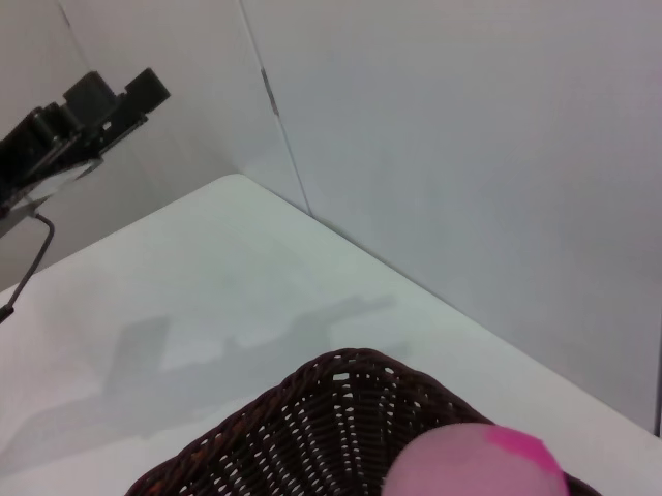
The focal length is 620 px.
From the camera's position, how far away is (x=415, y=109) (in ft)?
1.329

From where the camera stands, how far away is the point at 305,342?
0.537 meters

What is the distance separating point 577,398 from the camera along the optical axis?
0.411 meters

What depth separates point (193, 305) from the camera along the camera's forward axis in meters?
0.632

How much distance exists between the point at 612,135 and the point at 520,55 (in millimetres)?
59

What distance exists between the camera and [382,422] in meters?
0.370

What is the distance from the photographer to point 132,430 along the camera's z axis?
511 millimetres

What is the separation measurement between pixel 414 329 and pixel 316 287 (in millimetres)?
126

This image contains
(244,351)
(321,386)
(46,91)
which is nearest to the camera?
(321,386)

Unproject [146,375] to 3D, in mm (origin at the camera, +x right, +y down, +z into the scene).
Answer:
(-171, 113, 563)

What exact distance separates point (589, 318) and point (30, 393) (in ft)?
1.620

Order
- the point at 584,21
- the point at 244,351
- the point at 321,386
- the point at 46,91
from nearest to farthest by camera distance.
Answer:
the point at 584,21, the point at 321,386, the point at 244,351, the point at 46,91

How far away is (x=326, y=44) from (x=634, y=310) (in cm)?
27.7

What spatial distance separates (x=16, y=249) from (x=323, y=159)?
81.5 centimetres

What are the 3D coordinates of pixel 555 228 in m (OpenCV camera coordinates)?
(0.121, -0.011, 0.349)

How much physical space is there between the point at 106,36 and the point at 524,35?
2.958ft

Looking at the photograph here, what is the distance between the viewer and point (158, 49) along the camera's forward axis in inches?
32.58

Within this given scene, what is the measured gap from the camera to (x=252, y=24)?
0.554 meters

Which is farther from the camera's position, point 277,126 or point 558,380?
point 277,126

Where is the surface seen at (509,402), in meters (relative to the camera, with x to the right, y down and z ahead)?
(0.114, 0.102, 0.420)

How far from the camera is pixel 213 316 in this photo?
1.991 feet

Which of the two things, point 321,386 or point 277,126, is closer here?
point 321,386
